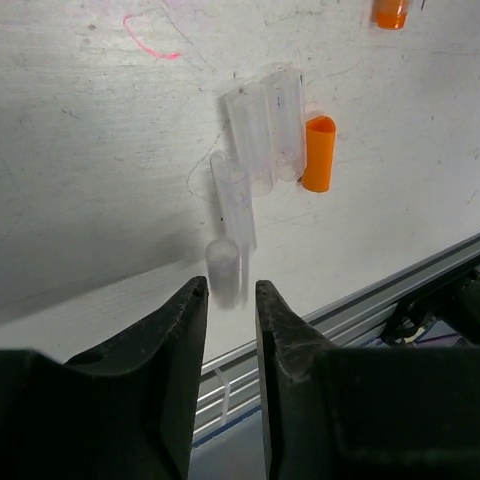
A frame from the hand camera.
how far away is the orange cap at (319, 129) from the camera in this shot
=> 154 millimeters
Tell me whether the orange cap at (319, 129) sits left of the fingers.
=> nope
